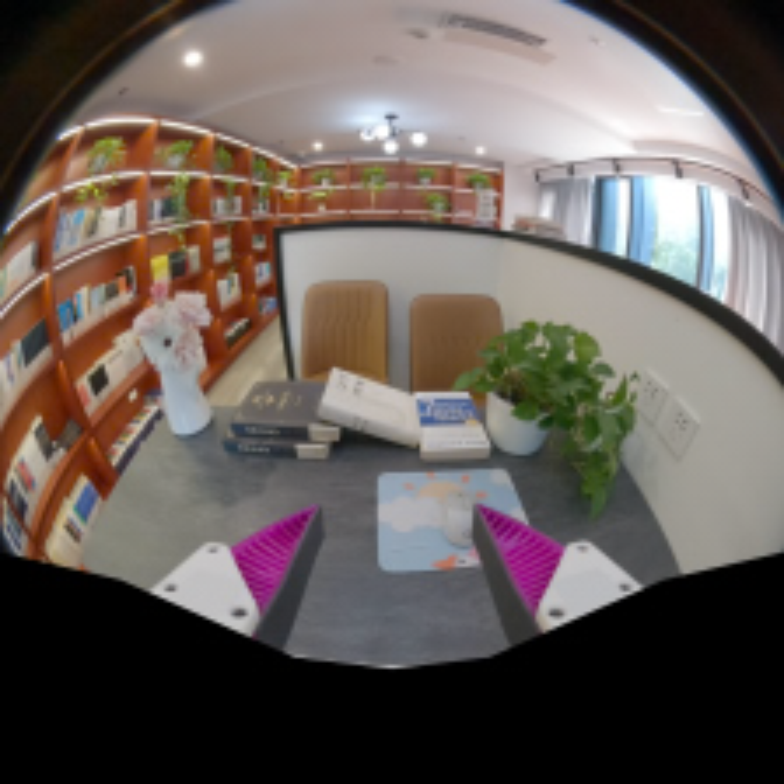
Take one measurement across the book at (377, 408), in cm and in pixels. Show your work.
Actual span ≈ 19.6 cm
Edges: (327, 392), (417, 422)
Span in the image = √((417 - 327)² + (422 - 392)²) = 95 px
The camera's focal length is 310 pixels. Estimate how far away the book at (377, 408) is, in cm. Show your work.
Depth = focal length · actual span / span in the image = 310 · 19.6 / 95 = 64.0 cm
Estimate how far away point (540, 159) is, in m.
2.714
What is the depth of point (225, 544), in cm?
40.0
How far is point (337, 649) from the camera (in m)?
0.278
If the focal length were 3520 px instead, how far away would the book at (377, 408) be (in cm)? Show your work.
Depth = focal length · actual span / span in the image = 3520 · 19.6 / 95 = 726.2 cm
